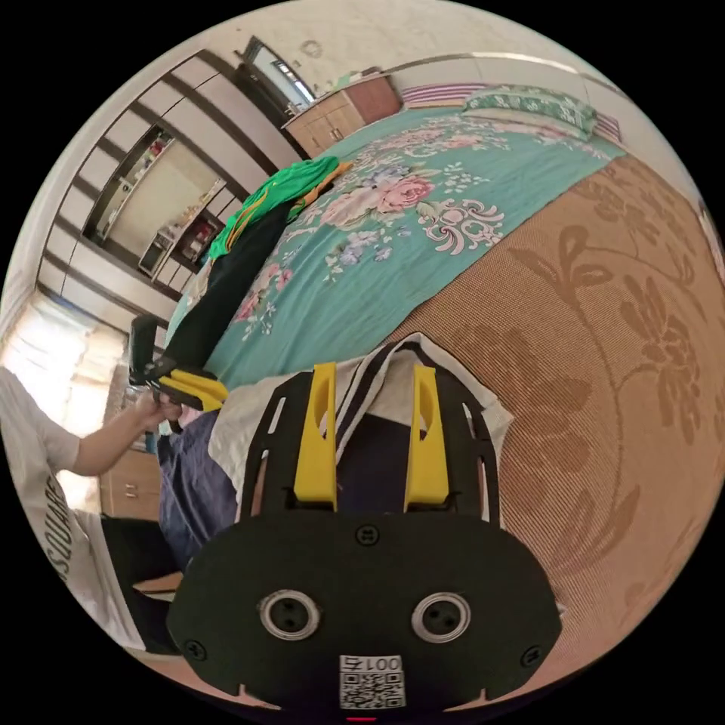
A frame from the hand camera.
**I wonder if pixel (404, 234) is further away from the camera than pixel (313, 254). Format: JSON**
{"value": false}

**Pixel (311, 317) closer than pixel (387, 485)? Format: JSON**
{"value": false}

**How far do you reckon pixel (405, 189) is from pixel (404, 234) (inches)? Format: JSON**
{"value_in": 5.8}

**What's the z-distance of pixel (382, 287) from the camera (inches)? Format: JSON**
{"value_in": 10.3}

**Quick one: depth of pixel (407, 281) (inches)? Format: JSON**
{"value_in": 9.7}

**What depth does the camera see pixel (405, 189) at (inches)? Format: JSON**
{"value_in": 12.2}

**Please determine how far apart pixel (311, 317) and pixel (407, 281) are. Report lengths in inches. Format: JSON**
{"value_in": 5.8}

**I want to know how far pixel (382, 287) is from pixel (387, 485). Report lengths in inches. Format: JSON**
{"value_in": 9.0}

